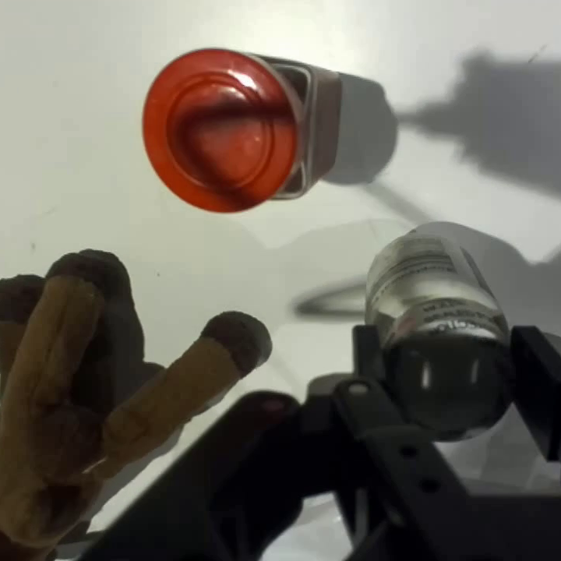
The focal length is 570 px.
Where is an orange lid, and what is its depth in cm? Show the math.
Pixel: (221, 106)
Opposite edges: (219, 211), (222, 50)
Span in the image = √((222 − 219)² + (211 − 50)²) = 161 px
Physical span ≈ 4.3 cm
Distance from the camera = focal length × physical span ÷ span in the image = 570 × 4.3 ÷ 161 = 15.2 cm
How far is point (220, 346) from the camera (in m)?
0.271
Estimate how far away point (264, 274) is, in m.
0.285
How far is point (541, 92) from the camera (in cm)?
24.4
